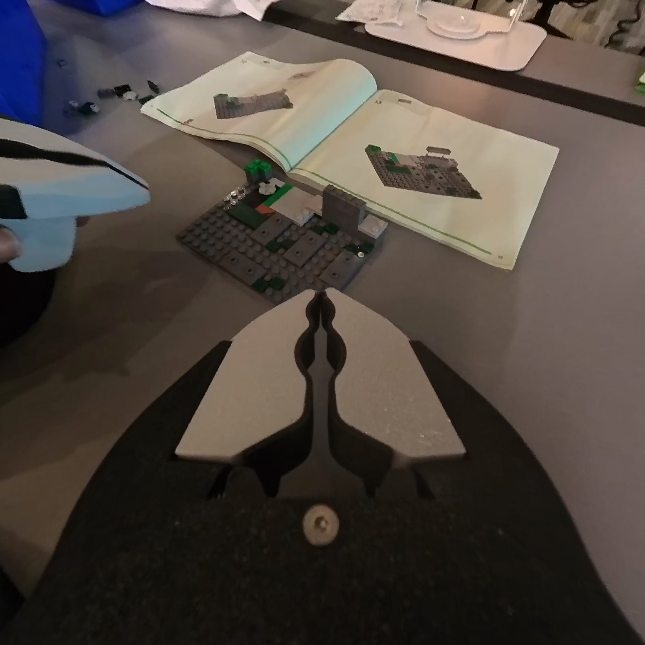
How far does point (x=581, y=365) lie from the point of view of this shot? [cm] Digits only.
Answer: 18.7
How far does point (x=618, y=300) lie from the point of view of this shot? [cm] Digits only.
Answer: 20.9
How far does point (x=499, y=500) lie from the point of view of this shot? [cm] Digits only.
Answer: 5.8
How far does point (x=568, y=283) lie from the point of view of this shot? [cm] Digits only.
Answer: 21.6
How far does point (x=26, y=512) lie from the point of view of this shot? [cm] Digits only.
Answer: 14.8
